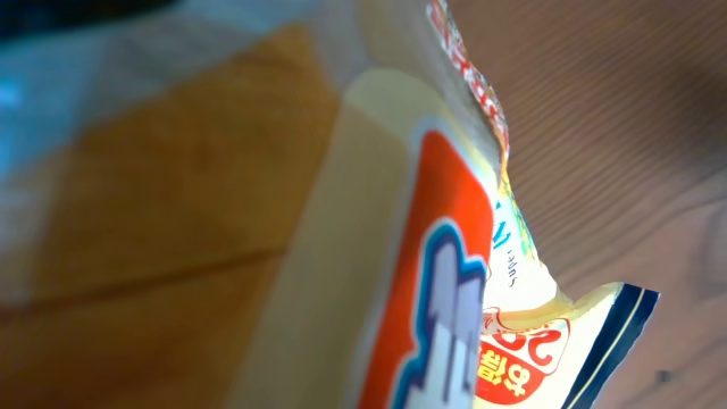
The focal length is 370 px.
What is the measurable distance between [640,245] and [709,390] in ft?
0.317

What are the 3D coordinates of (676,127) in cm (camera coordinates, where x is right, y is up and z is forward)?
(18.7, 4.7, 22.0)

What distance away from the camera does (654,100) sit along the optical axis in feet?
0.715

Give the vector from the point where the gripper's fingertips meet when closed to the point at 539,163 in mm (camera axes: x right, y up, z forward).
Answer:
(97, 57, 110)

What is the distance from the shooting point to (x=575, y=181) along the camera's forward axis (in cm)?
20.8

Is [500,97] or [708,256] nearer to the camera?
[500,97]

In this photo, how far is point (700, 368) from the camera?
8.57 inches

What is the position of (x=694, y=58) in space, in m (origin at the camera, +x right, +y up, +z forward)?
(0.200, 0.089, 0.223)

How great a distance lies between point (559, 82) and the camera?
0.680 feet

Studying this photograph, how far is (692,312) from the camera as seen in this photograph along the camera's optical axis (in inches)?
8.60

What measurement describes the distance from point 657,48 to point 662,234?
0.111 metres

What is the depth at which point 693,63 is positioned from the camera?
0.731 feet

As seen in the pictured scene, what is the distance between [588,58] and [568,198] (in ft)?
0.269

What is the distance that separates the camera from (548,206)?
0.205m

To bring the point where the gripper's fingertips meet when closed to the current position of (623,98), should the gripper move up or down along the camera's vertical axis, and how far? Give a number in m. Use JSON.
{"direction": "up", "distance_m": 0.096}

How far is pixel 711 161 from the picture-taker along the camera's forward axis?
0.223 meters

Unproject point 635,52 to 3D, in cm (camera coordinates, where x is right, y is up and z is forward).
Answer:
(15.9, 9.0, 21.6)

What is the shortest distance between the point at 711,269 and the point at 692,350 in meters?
0.050

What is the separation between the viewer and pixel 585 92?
210mm

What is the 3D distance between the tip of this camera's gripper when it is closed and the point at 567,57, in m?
0.200

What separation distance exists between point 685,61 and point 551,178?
117 millimetres

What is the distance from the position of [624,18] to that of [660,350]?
197 mm
